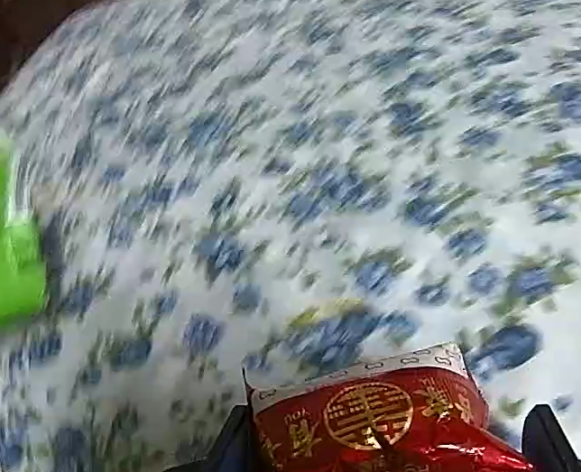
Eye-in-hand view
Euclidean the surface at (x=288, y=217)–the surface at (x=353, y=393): 11cm
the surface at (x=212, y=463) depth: 9cm
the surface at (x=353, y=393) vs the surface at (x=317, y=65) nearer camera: The surface at (x=353, y=393)
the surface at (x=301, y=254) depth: 19cm
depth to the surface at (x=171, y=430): 16cm
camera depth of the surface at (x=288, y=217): 20cm
